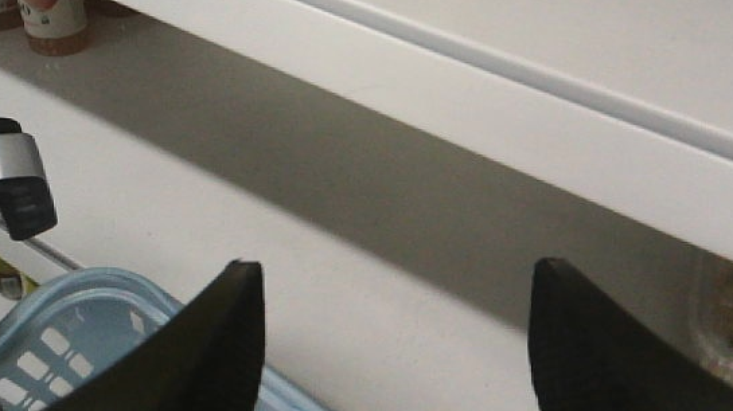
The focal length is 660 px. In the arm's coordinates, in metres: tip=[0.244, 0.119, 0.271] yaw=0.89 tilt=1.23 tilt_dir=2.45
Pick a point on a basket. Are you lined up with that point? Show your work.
Basket: pixel (66, 310)
Where the gripper would land, going straight down: below the image
Error right in the image: about -0.147 m
Error up in the image: about 0.120 m
Image right, in the arm's axes = (cos(yaw), sin(yaw)) = (cos(0.89), sin(0.89)) = (0.629, 0.777)
Image up, in the arm's axes = (-sin(yaw), cos(yaw)) = (-0.777, 0.629)
Move = error right * image right + error up * image up = -0.147 * (0.629, 0.777) + 0.120 * (-0.777, 0.629) = (-0.186, -0.039) m
New position = tip + move = (0.244, 0.119) + (-0.186, -0.039) = (0.058, 0.080) m
Distance to move = sqrt((-0.186)^2 + (-0.039)^2) = 0.190 m
Lined up (within 0.02 m)? 0.190 >= 0.02, so no
